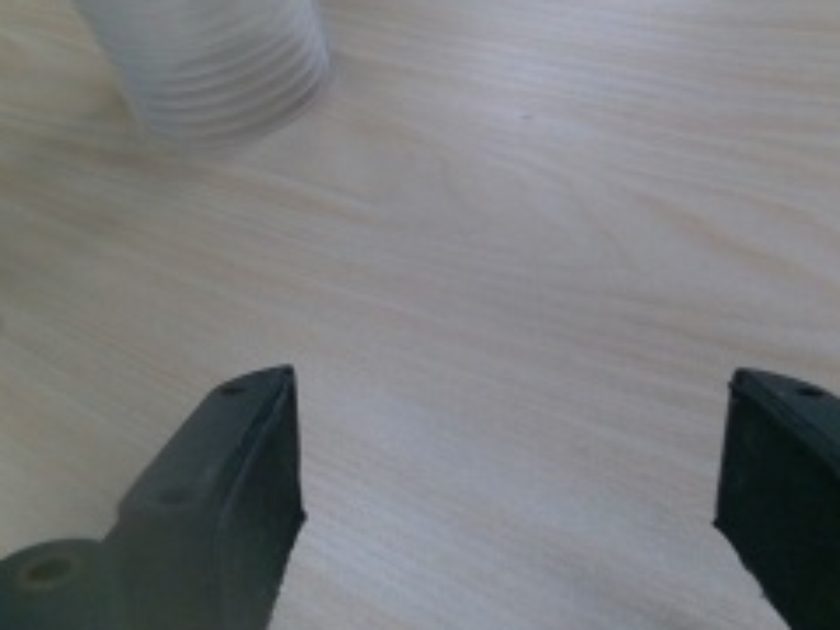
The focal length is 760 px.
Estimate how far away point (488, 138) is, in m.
0.221
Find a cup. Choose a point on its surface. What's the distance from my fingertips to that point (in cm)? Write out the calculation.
Where the fingertips would meet: pixel (503, 418), depth ≈ 11.2 cm
Cup: pixel (204, 19), depth ≈ 21.0 cm
Ahead = object depth − fingertip depth = 21.0 − 11.2 = 9.8 cm
Right of the fingertips ≈ -7.5 cm
Down from the fingertips ≈ -10.5 cm
Straight-line distance = √(ahead² + right² + down²) = √(9.8² + (-7.5)² + (-10.5)²) = 16.2 cm
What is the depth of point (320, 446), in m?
0.167
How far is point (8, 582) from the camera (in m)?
0.062
